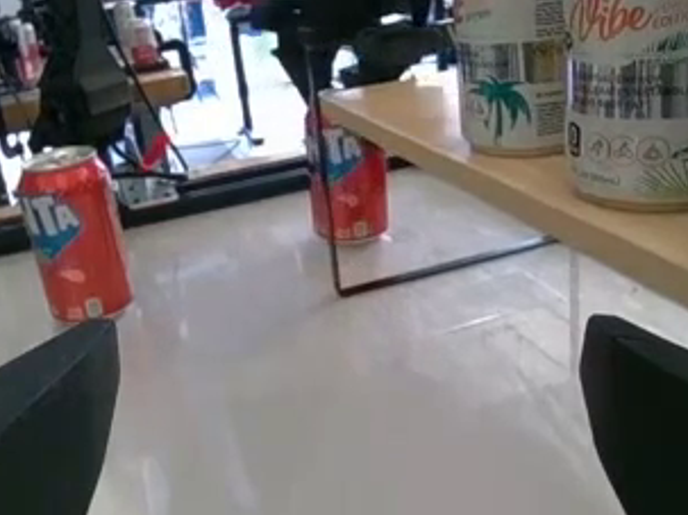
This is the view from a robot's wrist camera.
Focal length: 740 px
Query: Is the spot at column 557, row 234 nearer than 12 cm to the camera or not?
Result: no
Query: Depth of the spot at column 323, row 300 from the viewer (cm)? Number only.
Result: 57.3
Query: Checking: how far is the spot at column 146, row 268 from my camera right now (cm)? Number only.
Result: 67.1
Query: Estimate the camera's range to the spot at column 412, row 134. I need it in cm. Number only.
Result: 37.1
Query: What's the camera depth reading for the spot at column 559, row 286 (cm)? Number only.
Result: 54.5
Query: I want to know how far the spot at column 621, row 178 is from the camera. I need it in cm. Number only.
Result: 24.8
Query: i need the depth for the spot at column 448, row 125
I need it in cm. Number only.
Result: 38.1
